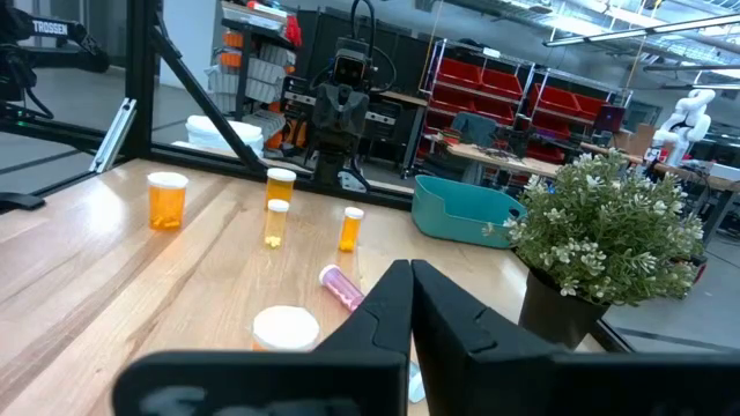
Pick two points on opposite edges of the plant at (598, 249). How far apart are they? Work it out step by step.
Real span: about 13.2 cm
Edges: (579, 295), (634, 171)
Apparent span = sqrt((634 - 579)^2 + (295 - 171)^2) = 136 px
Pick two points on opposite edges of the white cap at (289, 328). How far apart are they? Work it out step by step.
Real span: about 4.5 cm
Edges: (252, 328), (318, 328)
Apparent span = 318 - 252 = 66 px
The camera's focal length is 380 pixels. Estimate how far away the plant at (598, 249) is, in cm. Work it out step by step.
Distance = focal length * real span / apparent span = 380 * 13.2 / 136 = 36.9 cm
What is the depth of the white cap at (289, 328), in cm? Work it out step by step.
Distance = focal length * real span / apparent span = 380 * 4.5 / 66 = 25.9 cm
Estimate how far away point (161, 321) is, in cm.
32.4
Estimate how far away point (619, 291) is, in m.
0.328
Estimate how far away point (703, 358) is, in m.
0.035
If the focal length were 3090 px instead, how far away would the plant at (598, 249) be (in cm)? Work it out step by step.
Distance = focal length * real span / apparent span = 3090 * 13.2 / 136 = 299.9 cm
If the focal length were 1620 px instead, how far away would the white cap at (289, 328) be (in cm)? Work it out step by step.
Distance = focal length * real span / apparent span = 1620 * 4.5 / 66 = 110.5 cm
